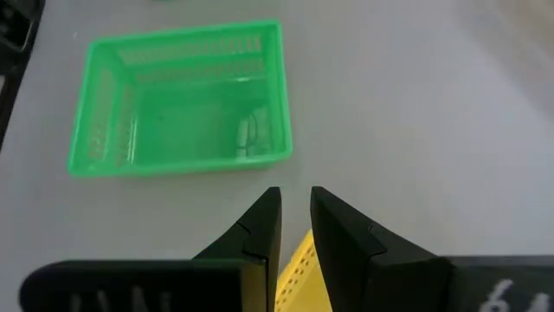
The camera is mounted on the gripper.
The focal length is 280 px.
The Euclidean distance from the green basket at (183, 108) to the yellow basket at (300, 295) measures 18.5 cm.
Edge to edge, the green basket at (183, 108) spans 15.1 cm.
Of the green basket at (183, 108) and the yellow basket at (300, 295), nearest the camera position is the yellow basket.
